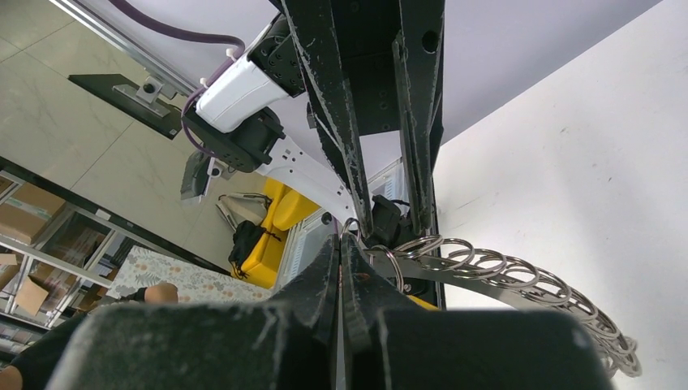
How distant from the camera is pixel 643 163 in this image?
0.442m

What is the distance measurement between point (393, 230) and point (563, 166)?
304mm

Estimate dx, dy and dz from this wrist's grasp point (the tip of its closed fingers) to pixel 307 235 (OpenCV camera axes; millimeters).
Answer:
(-112, 98, 942)

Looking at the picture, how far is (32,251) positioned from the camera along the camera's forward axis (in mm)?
2053

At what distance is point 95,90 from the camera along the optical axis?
0.738 m

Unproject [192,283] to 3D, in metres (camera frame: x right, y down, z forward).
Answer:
(-1.071, 0.606, 2.460)

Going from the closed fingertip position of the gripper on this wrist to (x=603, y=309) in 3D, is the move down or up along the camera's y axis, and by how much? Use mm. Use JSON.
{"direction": "down", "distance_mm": 107}

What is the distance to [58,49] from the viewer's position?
2.545 metres

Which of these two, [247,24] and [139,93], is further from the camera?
[139,93]

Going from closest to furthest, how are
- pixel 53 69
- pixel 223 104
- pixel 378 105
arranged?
pixel 378 105, pixel 223 104, pixel 53 69

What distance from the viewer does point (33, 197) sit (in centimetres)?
212.1

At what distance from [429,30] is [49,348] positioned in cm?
119.6

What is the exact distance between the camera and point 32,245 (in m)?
2.061

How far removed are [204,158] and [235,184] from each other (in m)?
2.342

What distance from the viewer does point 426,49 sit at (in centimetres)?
14.8

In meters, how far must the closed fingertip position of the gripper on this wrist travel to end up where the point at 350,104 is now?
0.061

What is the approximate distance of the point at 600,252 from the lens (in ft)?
1.383

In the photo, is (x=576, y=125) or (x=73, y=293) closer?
(x=576, y=125)

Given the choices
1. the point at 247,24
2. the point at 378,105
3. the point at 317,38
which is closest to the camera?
the point at 317,38

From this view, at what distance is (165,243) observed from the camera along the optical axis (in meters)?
2.546

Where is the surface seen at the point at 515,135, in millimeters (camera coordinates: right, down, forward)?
(317, -116, 646)

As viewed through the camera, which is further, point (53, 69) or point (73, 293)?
point (53, 69)

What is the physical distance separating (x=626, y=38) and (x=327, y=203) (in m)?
0.566

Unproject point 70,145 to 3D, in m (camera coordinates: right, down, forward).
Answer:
(-1.870, -0.356, 2.363)

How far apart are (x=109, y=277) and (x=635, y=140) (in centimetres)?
283.6

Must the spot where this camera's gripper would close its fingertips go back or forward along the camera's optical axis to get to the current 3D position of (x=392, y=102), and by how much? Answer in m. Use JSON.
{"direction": "forward", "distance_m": 0.043}

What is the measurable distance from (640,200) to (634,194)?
1.0cm
